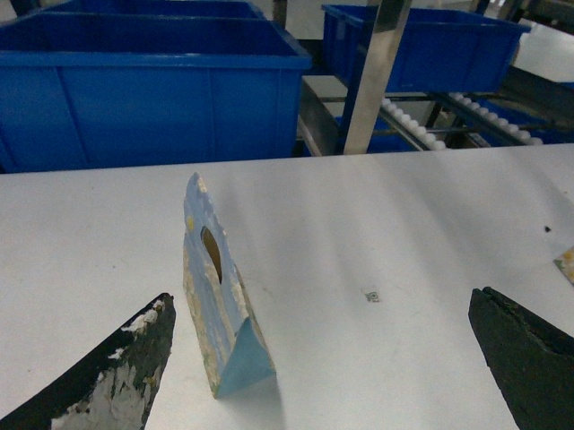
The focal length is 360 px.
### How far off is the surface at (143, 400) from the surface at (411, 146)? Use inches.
The distance is about 30.6 inches.

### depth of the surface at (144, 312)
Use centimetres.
The depth is 8.8 centimetres.

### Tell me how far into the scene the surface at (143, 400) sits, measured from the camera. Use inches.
Around 3.3 inches.

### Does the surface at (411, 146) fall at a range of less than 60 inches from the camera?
Yes

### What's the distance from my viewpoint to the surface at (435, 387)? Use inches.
13.0 inches.

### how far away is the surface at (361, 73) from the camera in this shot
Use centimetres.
It's about 45.5 centimetres away.

